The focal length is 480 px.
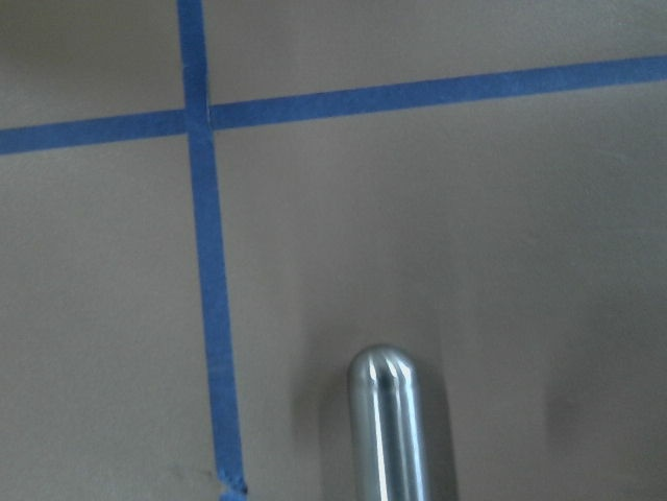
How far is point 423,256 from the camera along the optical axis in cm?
18.4

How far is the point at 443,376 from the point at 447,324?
1.9 cm

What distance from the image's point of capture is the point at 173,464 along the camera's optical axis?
0.181m

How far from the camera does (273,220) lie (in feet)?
0.608

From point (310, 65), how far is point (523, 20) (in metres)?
0.085

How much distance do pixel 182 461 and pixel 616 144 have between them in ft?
0.667

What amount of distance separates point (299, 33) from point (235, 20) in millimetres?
26

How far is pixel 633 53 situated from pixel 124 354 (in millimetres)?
227

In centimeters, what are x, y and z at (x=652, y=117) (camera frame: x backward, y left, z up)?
(-18.6, -12.3, 5.2)

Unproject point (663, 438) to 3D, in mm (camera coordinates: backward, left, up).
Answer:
(-178, -122, -69)

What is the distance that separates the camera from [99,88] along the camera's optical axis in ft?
0.621

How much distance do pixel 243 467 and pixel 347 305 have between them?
7.1cm

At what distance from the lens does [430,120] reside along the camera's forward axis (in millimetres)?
187

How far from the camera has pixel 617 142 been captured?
185mm

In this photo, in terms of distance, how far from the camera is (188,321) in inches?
7.23

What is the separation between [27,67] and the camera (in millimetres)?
190

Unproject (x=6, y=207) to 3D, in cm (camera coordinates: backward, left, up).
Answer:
(-18.7, 12.7, 1.8)

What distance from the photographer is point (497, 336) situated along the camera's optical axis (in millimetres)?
181
